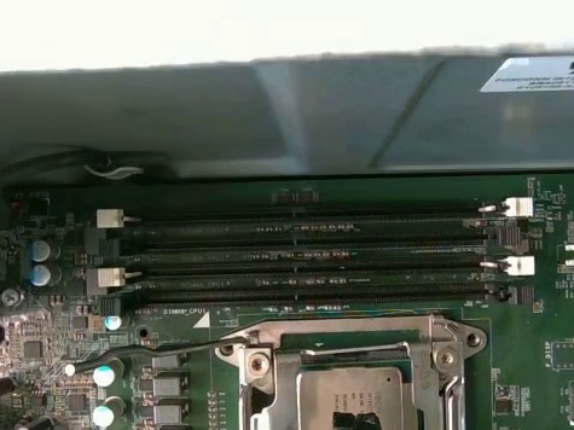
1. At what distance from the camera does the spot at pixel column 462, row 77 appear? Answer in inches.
3.0 in
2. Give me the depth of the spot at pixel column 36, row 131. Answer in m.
0.126 m
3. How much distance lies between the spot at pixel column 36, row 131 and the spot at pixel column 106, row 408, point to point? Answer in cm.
10.5 cm
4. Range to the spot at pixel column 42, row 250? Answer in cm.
18.2 cm
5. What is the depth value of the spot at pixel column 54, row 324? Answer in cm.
18.8 cm
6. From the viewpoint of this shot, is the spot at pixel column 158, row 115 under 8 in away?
Yep
